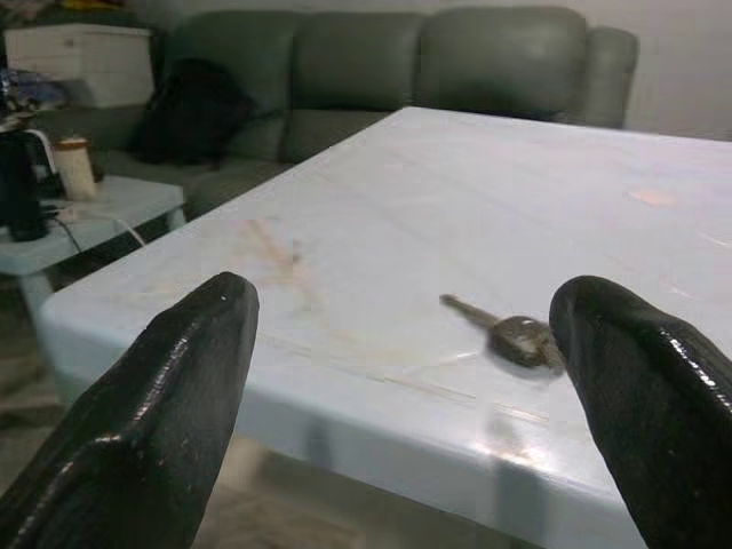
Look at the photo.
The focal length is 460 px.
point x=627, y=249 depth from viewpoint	14.2 inches
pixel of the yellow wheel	Not visible
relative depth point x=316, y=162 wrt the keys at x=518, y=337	12.7 inches
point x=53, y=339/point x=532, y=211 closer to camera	Point x=53, y=339
